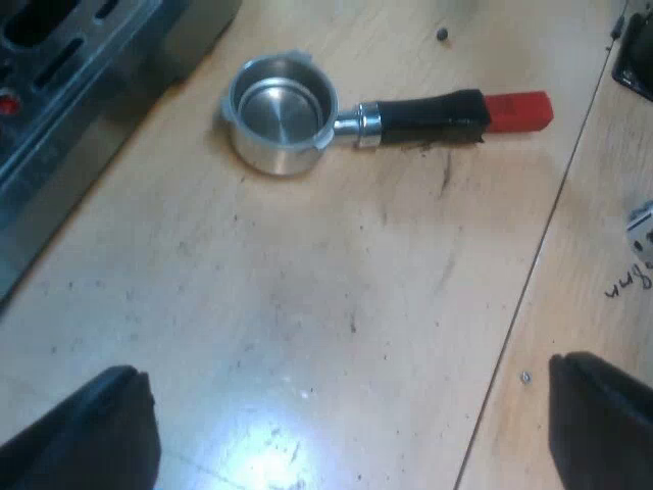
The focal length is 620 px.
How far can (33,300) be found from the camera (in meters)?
0.300

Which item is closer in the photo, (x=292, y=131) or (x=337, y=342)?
(x=337, y=342)

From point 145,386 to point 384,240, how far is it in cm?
25.6

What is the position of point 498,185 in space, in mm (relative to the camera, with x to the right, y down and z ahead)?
(105, -48, 397)

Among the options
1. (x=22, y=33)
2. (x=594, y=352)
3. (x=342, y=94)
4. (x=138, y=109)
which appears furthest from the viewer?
(x=342, y=94)

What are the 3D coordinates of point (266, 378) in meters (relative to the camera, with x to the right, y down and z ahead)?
(-0.034, 0.059, 0.312)

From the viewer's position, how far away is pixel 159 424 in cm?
29.1

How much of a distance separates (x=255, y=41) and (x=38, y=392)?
0.804 ft

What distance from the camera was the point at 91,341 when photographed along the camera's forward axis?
299mm

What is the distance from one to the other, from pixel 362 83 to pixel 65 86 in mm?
188

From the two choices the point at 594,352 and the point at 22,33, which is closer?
the point at 22,33

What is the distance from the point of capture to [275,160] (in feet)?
1.105

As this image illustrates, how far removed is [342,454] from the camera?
0.306 meters

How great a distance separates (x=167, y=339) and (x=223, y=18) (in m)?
0.197

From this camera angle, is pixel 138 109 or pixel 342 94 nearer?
pixel 138 109

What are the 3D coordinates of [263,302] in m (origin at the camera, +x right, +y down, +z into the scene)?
(-0.038, 0.022, 0.327)

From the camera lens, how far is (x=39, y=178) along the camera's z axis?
0.887 ft

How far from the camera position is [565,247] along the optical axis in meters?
0.389

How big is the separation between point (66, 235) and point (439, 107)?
223 mm

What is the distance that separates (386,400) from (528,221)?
15.3cm

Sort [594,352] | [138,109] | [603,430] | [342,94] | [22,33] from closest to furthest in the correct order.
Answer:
[603,430] < [22,33] < [138,109] < [594,352] < [342,94]

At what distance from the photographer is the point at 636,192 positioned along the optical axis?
0.422 meters

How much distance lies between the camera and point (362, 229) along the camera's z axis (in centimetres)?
36.0
